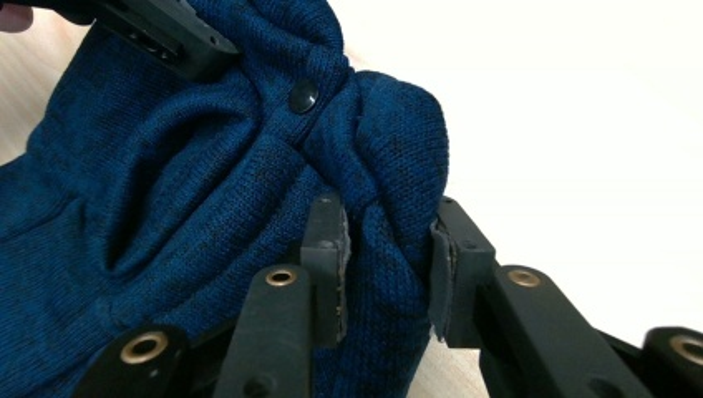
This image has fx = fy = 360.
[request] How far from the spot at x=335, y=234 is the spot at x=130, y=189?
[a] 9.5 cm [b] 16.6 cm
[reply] [a] 9.5 cm
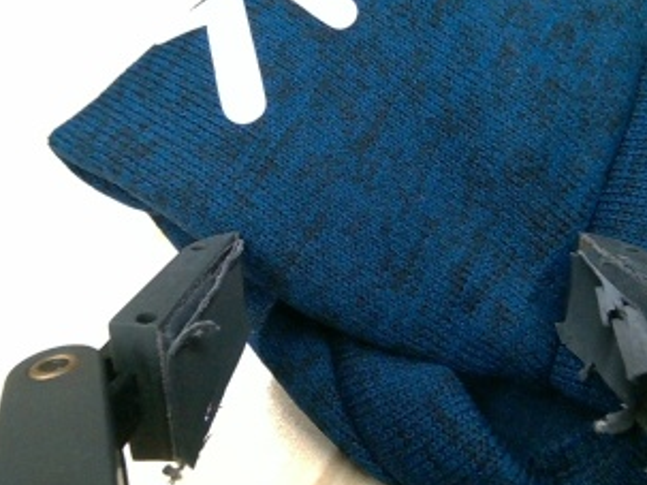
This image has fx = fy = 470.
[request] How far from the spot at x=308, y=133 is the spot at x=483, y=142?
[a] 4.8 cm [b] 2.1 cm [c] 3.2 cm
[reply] [a] 4.8 cm
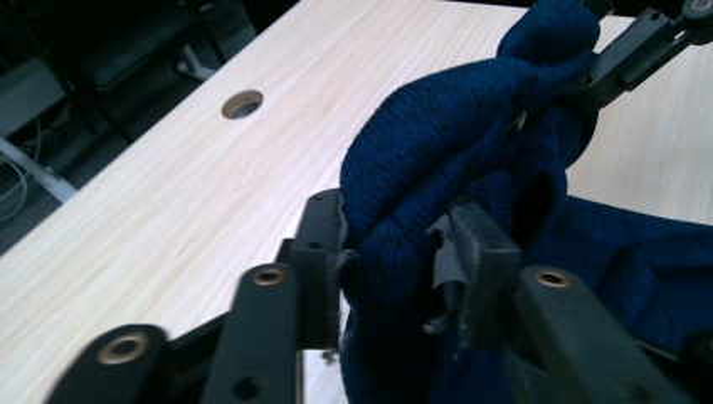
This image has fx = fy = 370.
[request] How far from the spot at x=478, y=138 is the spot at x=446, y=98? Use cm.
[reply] 1.4 cm
